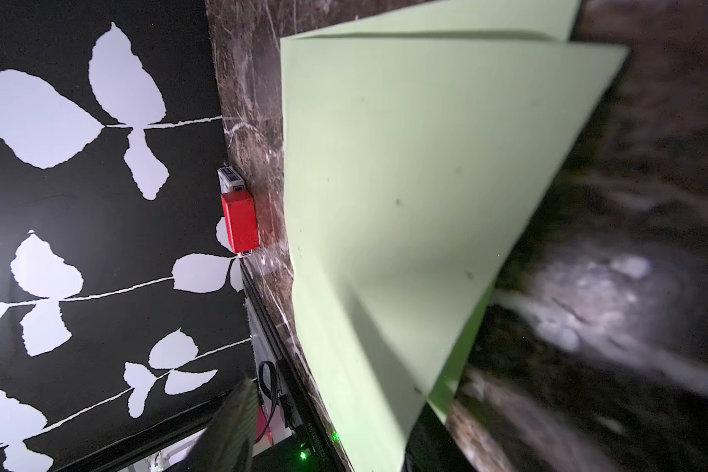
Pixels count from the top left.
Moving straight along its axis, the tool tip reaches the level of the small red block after 212 mm.
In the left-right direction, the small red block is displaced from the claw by 90 mm to the left.
